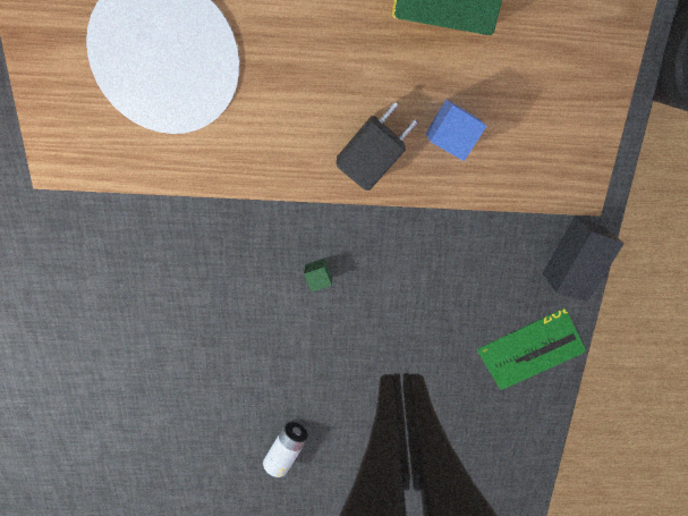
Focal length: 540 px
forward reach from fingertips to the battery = 24.7 cm
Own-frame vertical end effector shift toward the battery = down
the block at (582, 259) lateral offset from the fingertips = right 16.0 cm
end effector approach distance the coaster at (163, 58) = 28.7 cm
